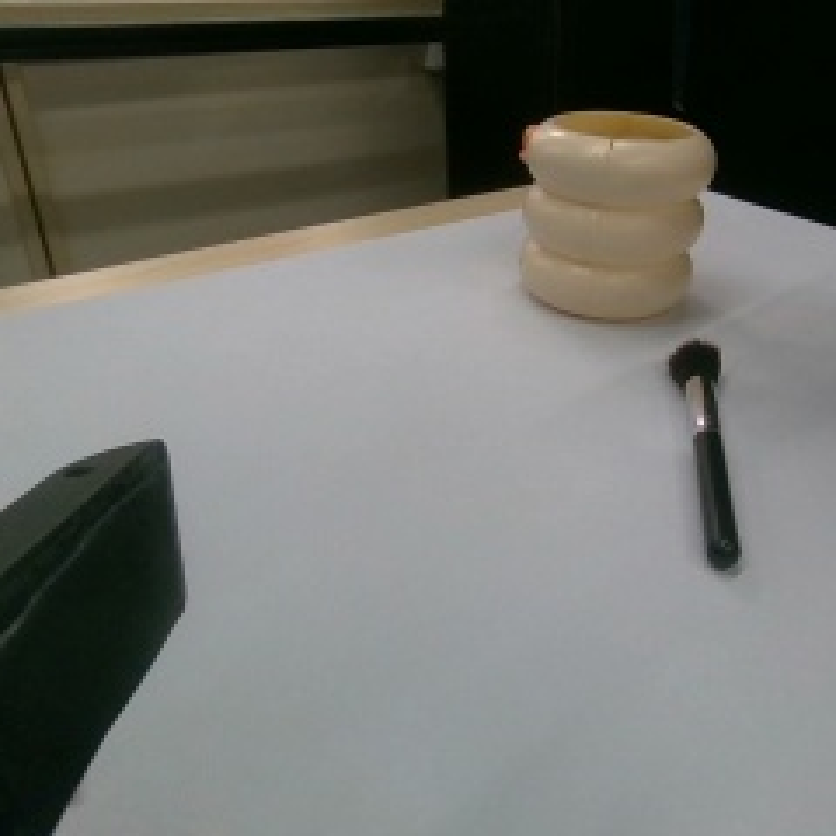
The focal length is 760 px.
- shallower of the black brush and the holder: The black brush
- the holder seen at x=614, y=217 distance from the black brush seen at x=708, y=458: 156 mm
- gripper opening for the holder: 97 mm
